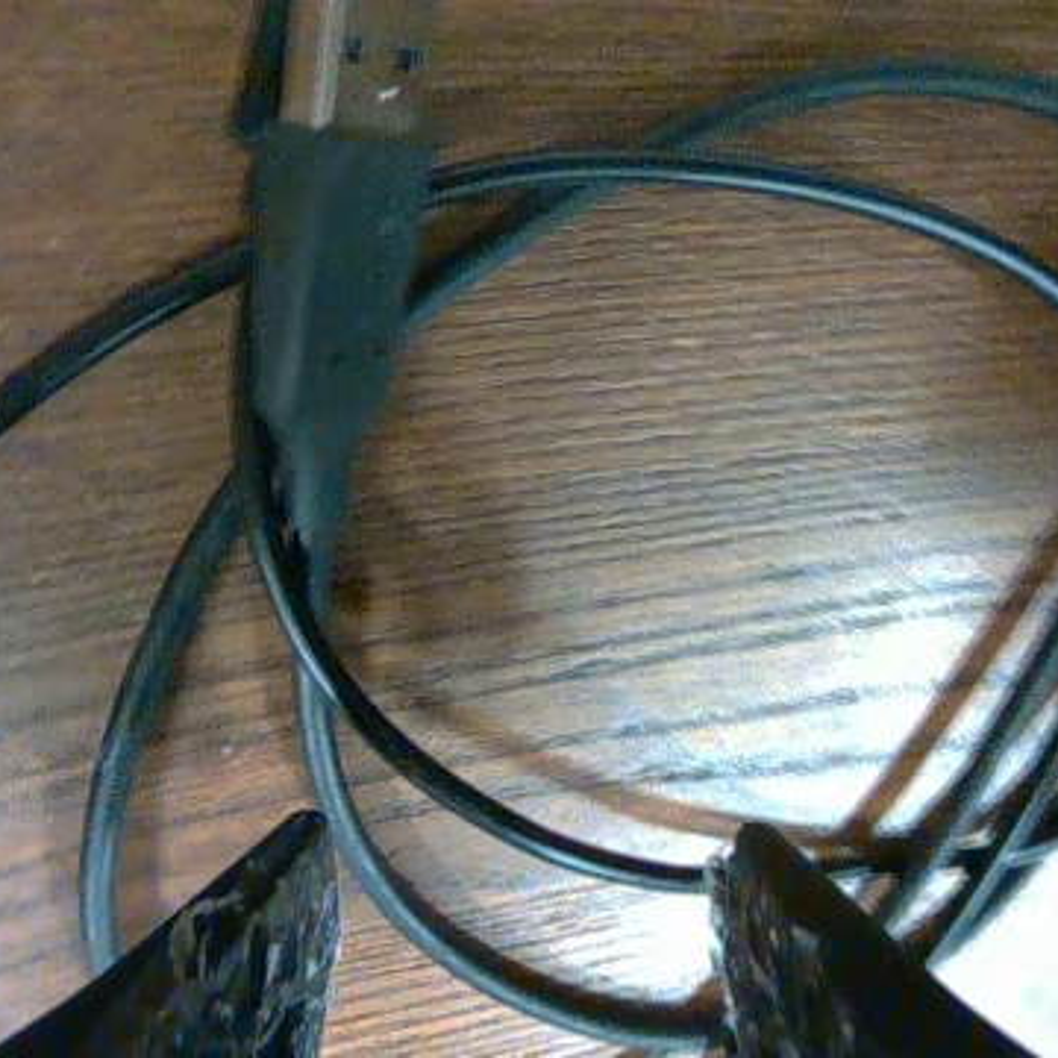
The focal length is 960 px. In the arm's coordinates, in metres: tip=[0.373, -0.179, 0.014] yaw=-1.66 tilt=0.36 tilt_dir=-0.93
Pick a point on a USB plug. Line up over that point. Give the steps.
USB plug: at (330, 265)
Where the gripper would land: (492, 765)
Error right in the picture ≈ -0.019 m
Error up in the picture ≈ 0.059 m
Picture right, in the arm's axes = (cos(yaw), sin(yaw)) = (cos(-1.66), sin(-1.66)) = (-0.089, -0.996)
Picture up, in the arm's axes = (-sin(yaw), cos(yaw)) = (0.996, -0.089)
Move = error right · picture right + error up · picture up = -0.019 · (-0.089, -0.996) + 0.059 · (0.996, -0.089) = (0.060, 0.014) m
Target = tip + move = (0.373, -0.179) + (0.060, 0.014) = (0.433, -0.165) m
Length of the move = √(0.060² + 0.014²) = 0.062 m
Lined up before moving (within 0.02 m)? 0.062 ≥ 0.02, so no
